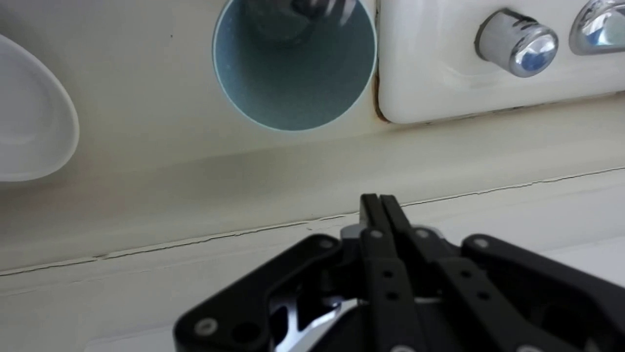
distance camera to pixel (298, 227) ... 328 millimeters.
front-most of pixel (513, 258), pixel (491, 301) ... Pixel (491, 301).
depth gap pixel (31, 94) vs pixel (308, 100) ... 49 millimeters.
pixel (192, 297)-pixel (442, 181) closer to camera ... Pixel (192, 297).
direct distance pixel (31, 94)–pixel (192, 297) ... 209 millimeters.
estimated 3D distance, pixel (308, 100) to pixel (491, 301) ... 181 millimeters.
